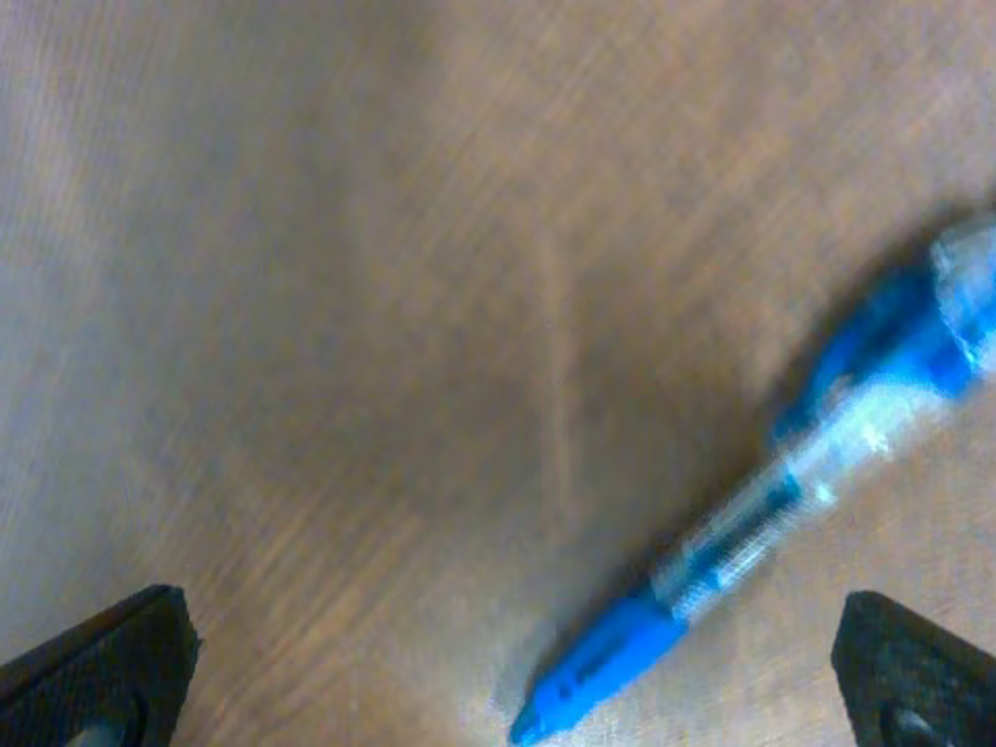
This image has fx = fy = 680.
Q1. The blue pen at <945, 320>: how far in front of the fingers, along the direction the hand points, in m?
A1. About 0.009 m

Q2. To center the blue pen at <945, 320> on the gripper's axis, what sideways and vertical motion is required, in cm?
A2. Right: 5.5 cm, up: 4.2 cm

